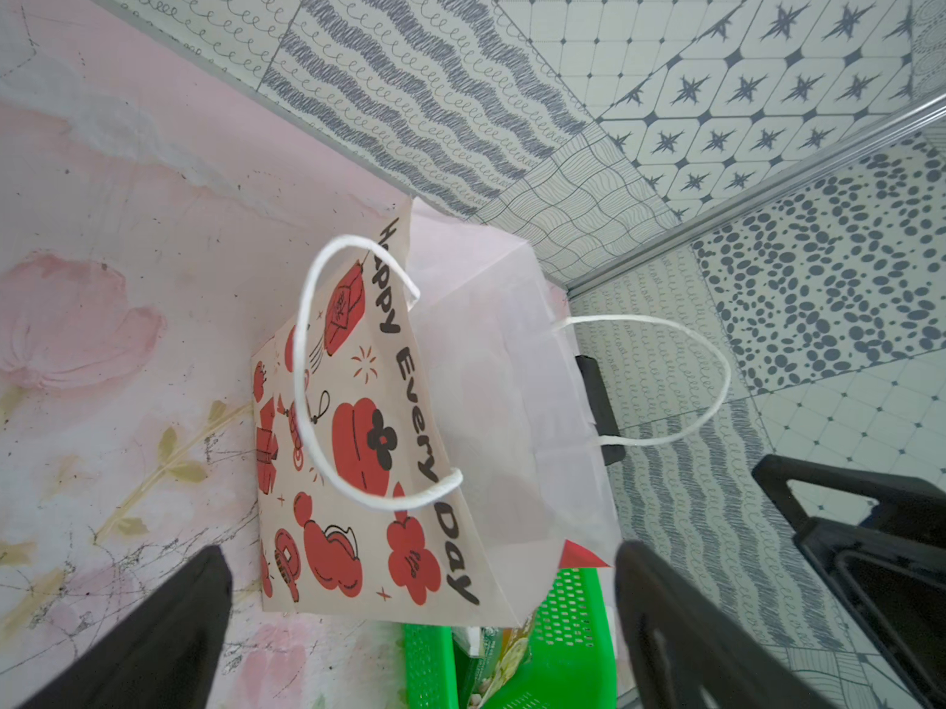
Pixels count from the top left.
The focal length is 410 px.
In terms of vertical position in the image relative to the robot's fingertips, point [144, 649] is further down.
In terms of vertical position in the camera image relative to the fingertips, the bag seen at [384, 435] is further up.
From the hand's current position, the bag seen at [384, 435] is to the left.
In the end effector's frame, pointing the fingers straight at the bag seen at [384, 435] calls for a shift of 2.1 cm to the left and 6.1 cm down.
